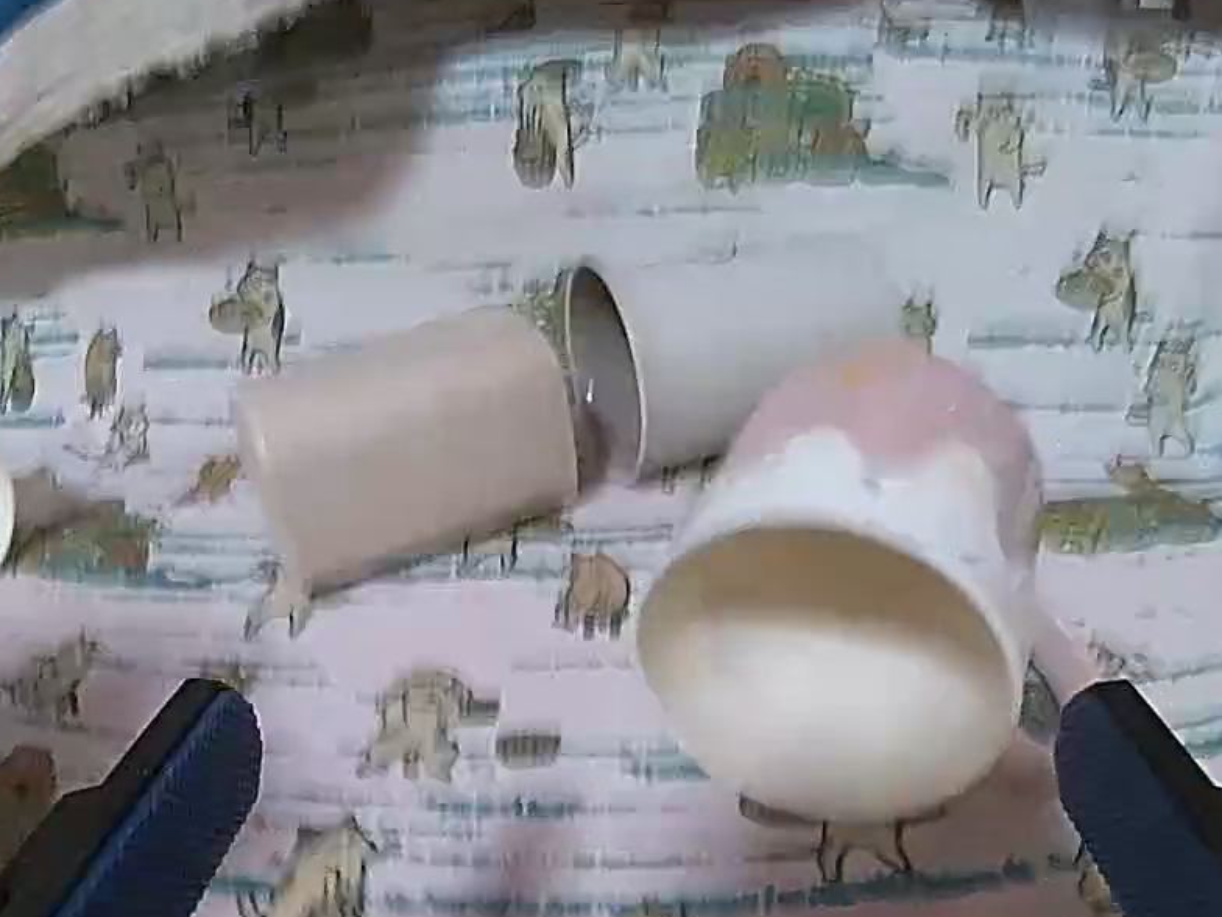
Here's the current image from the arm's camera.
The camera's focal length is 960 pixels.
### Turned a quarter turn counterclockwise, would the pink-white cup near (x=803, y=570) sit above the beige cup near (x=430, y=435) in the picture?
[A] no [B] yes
B

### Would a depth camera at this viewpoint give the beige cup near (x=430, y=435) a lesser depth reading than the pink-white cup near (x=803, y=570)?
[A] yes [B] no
B

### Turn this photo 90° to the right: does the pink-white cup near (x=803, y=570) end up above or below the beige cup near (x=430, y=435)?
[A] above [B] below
B

